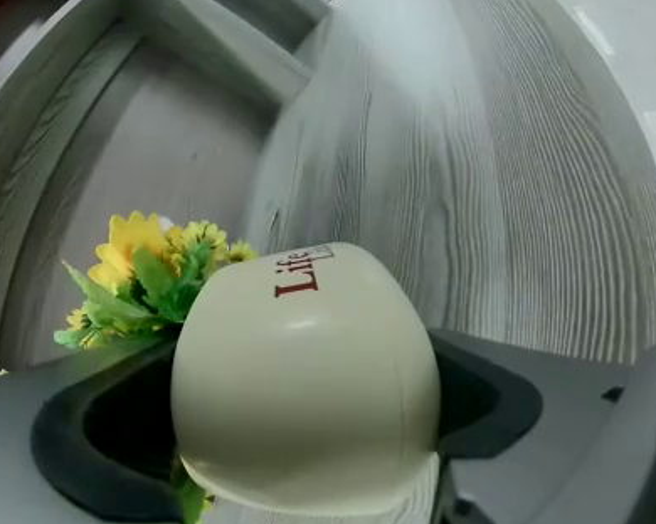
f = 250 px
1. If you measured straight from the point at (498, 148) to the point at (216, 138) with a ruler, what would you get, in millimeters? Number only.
382
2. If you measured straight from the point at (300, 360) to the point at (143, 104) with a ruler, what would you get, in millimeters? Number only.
410
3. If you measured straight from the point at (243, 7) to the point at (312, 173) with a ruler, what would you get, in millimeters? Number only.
467
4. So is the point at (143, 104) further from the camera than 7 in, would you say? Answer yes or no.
Yes
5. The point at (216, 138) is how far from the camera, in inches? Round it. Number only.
14
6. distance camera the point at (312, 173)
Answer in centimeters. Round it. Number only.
28
